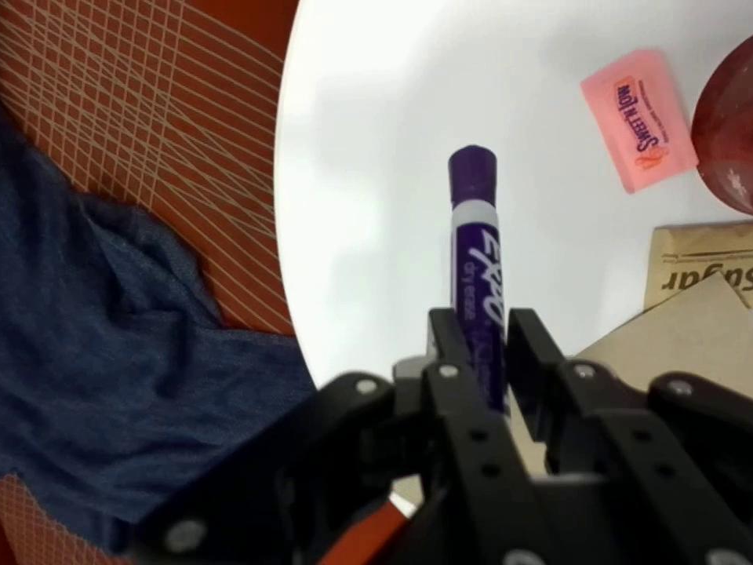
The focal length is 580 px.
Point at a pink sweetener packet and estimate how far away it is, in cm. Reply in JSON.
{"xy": [642, 118], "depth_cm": 27.6}
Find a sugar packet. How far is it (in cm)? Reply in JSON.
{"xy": [717, 243], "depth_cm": 29.5}
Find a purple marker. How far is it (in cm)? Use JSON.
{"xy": [475, 251], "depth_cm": 18.4}
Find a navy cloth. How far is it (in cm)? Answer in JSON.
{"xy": [42, 314], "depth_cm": 59.2}
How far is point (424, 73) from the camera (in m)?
0.282
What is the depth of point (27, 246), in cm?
57.8
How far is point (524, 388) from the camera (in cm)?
15.3
